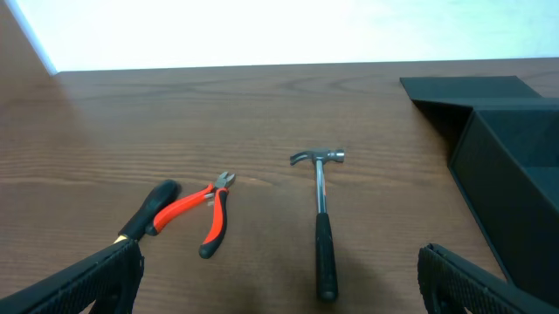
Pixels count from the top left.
Operator: to get to the black grip @ [327, 279], which way does the gripper go and how far on each axis
(A) right 3.8 centimetres, down 11.8 centimetres, forward 9.2 centimetres
(B) left 3.8 centimetres, up 11.8 centimetres, forward 9.2 centimetres
(C) right 3.8 centimetres, up 11.8 centimetres, forward 9.2 centimetres
(D) left 3.8 centimetres, down 11.8 centimetres, forward 9.2 centimetres
Robot: A
Operator: What is the projected distance from the fingertips to the hammer @ [320, 156] along the approach direction?
(A) 3.3 centimetres
(B) 12.5 centimetres
(C) 6.4 centimetres
(D) 24.2 centimetres
Robot: D
Operator: Lateral offset, tool tip to the hammer @ [320, 156]?
(A) right 4.8 centimetres
(B) left 4.8 centimetres
Robot: A
